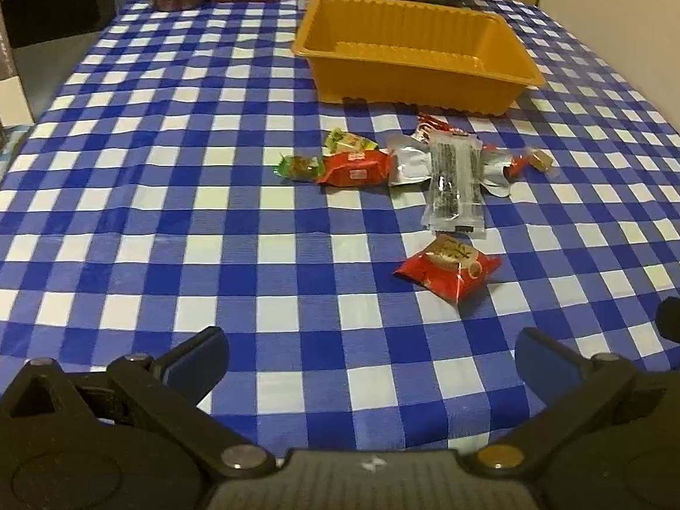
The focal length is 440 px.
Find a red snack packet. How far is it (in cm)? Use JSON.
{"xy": [448, 267], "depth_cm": 29.1}
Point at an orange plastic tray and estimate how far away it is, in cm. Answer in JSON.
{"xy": [382, 67], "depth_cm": 43.0}
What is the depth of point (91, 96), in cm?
42.5
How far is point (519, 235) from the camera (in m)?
0.354
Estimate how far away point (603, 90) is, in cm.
59.8
